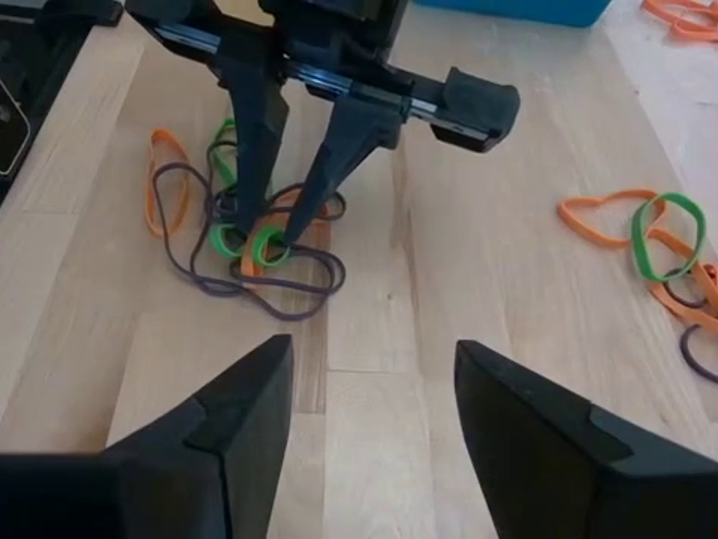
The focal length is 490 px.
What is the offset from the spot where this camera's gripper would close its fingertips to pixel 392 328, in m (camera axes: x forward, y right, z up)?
(0.139, 0.012, -0.011)

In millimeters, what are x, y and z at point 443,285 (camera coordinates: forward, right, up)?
(266, 45, -9)

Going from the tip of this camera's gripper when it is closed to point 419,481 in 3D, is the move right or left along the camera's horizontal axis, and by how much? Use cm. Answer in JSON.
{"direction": "right", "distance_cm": 2.1}

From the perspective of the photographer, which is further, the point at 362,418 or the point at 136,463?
the point at 362,418

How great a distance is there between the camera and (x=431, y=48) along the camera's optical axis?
386 millimetres

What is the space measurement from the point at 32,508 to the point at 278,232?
229 mm

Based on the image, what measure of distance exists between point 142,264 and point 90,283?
27 millimetres

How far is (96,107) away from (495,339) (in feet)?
0.933

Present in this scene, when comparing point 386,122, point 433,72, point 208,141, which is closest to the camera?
point 386,122

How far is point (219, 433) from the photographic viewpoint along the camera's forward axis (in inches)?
2.43

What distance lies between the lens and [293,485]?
7.92 inches

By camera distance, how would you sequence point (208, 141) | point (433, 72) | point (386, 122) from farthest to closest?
1. point (433, 72)
2. point (208, 141)
3. point (386, 122)

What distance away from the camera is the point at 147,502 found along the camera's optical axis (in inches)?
1.50

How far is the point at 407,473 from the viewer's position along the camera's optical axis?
210 millimetres

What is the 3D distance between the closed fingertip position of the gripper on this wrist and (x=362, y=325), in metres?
0.137

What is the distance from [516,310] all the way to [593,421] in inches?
7.87

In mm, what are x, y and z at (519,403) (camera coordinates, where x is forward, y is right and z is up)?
(78, 25, -21)

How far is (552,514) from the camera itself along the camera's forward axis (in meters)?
0.070

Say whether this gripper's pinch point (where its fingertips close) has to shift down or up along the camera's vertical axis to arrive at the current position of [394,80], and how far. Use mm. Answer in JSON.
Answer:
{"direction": "up", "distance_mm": 104}

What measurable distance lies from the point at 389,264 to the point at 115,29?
0.917ft

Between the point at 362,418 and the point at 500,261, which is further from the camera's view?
the point at 500,261

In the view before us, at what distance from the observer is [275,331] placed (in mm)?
238

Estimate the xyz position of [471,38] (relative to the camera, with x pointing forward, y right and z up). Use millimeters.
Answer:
(401, 92, 189)

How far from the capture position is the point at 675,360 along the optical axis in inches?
10.23

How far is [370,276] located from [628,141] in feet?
0.744

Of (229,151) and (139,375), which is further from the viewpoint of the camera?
(229,151)

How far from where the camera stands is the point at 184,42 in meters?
0.231
